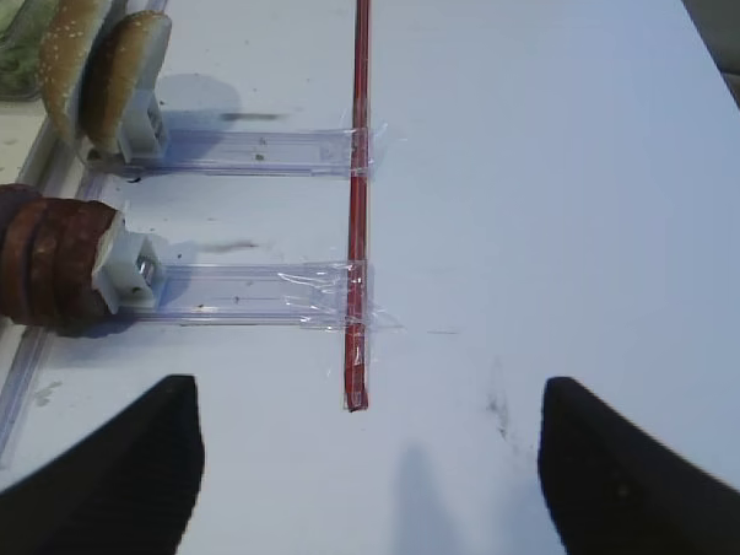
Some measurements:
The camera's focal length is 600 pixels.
The point at x=210, y=366 appears at a camera distance of 30.8 centimetres.
The range offset of the point at x=140, y=141 beyond the point at x=311, y=533 is 10.1 centimetres.
The straight-line distance between the point at x=311, y=533 and the point at x=140, y=141 is 24.7 centimetres.
The point at x=108, y=438 and the point at x=210, y=366 sit about 22.1 centimetres from each other.
From the camera's viewpoint, the farther of the point at x=331, y=407 and the point at x=108, y=438 is the point at x=331, y=407.
The range from the camera to the point at x=732, y=437 is 29.1 centimetres.
The range from the camera to the point at x=698, y=357 is 31.4 centimetres.
